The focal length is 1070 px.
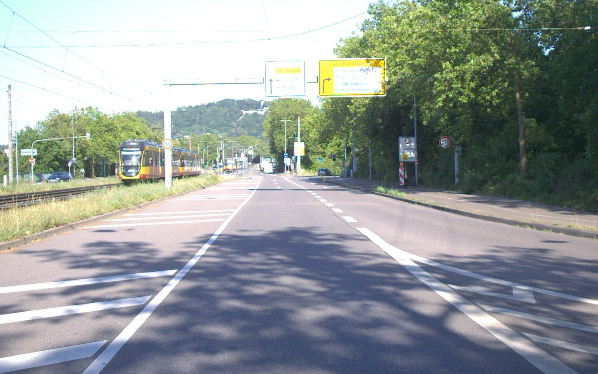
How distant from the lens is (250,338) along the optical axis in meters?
9.52

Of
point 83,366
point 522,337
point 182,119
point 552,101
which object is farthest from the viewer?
point 552,101

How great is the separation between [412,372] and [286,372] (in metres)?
0.96

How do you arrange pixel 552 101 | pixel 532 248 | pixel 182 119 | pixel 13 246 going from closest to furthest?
pixel 13 246 → pixel 532 248 → pixel 182 119 → pixel 552 101

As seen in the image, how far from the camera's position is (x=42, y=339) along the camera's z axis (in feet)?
30.3

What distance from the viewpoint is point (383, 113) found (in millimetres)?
75898

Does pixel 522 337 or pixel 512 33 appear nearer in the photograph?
pixel 522 337

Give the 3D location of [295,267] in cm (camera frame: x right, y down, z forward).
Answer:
(-3, 127, 1611)

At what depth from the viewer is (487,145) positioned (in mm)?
54999

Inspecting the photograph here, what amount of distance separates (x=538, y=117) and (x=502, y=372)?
4819 centimetres

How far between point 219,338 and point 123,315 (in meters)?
1.75

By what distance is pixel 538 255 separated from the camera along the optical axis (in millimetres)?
19018

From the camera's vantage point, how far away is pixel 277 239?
72.3 feet

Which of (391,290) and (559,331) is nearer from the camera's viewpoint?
(559,331)

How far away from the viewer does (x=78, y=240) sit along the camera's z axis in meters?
21.3

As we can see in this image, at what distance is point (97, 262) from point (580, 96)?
41423mm

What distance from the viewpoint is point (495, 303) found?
12.3m

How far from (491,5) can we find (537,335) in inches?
1351

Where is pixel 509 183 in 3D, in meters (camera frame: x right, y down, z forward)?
(9.36, 0.00, 47.14)

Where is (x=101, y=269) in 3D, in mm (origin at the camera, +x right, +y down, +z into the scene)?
(-2887, 1259, 15716)

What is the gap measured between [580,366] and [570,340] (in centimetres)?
135

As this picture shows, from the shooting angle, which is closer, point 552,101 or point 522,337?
point 522,337

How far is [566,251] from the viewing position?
65.1 feet
